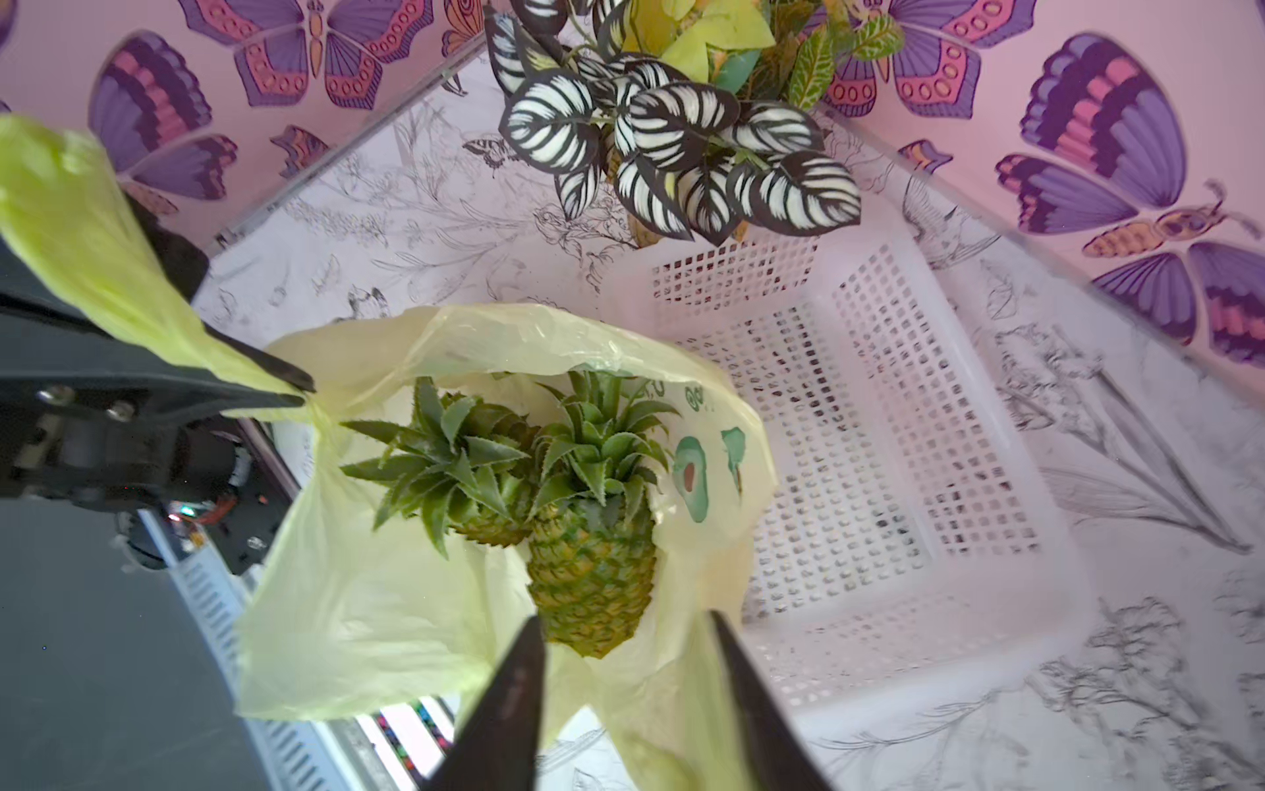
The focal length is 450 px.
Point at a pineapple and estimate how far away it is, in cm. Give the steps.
Location: (454, 468)
Endpoints: (421, 518), (467, 396)
Apparent size = √((467 − 421)² + (518 − 396)²) = 130 px
Real size ≈ 7.2 cm
Depth = focal length × real size / apparent size = 450 × 7.2 / 130 = 24.9 cm
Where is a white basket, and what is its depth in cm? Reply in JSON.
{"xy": [920, 586], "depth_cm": 38.7}
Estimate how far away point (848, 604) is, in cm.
39.0
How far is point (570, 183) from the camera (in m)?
0.345
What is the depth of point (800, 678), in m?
0.316
